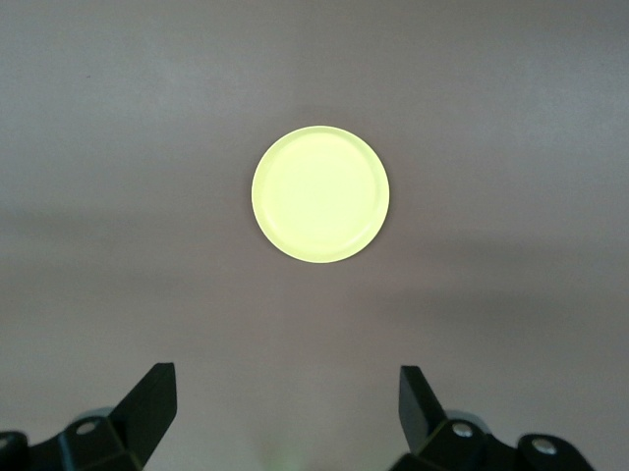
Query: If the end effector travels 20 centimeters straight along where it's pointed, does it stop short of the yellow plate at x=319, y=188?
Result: Yes.
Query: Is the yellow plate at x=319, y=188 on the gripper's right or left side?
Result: right
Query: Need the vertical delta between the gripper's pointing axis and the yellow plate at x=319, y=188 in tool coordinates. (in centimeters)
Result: up: 8.4
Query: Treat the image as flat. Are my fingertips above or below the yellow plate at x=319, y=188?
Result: Below.
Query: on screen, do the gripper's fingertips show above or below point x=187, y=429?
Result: Above.
